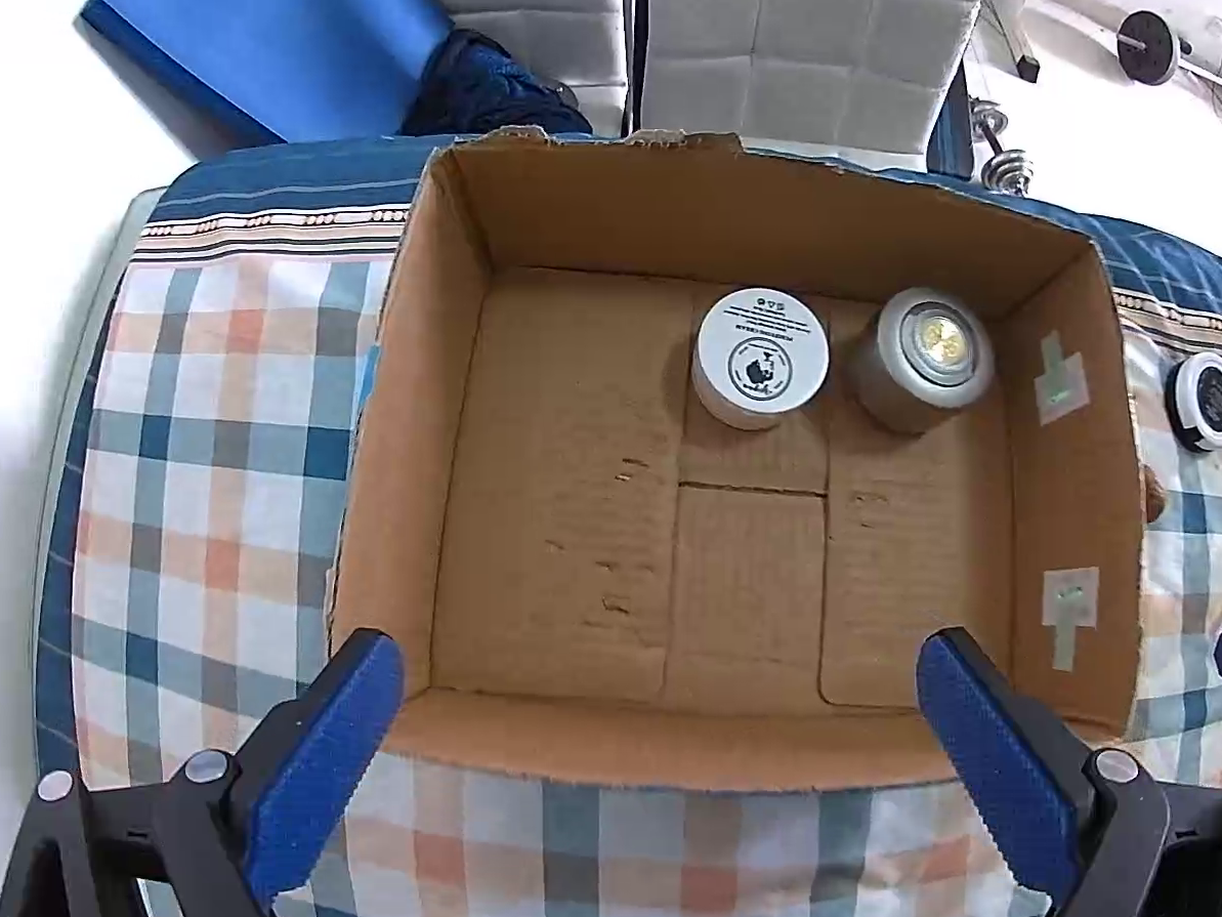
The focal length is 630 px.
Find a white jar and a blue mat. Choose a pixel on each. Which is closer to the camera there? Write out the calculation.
White jar: at (761, 358), depth ≈ 29.4 cm
Blue mat: at (254, 19), depth ≈ 39.1 cm
Compare the depths: 29.4 < 39.1
Answer: white jar
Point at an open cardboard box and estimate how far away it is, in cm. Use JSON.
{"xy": [408, 409], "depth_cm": 24.3}
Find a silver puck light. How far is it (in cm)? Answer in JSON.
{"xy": [925, 360], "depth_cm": 27.5}
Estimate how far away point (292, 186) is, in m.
0.350
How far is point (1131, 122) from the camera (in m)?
1.325
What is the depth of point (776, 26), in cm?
56.4
